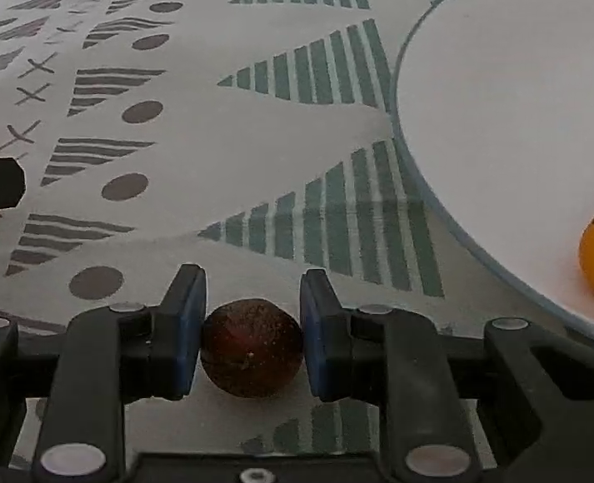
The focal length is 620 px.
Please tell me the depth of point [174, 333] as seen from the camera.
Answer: 10.2 centimetres
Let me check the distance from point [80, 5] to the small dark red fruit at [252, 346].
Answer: 31.4 centimetres
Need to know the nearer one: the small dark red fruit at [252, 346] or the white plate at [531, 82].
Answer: the small dark red fruit
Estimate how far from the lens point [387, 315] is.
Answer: 10.1 centimetres
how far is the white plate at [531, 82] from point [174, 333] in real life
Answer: 16.8 centimetres
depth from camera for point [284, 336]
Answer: 12.9 centimetres
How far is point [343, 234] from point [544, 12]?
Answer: 12.2 centimetres
